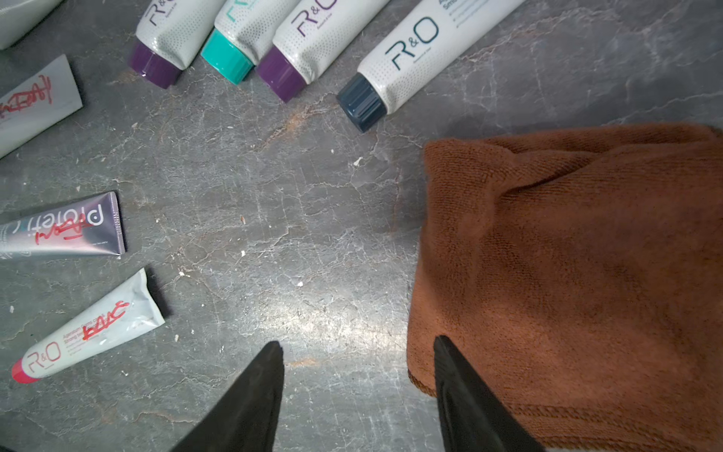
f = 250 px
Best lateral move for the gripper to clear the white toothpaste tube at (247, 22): right.
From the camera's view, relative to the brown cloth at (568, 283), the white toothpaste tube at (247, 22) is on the left.
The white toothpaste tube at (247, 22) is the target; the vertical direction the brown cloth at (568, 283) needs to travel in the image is up.
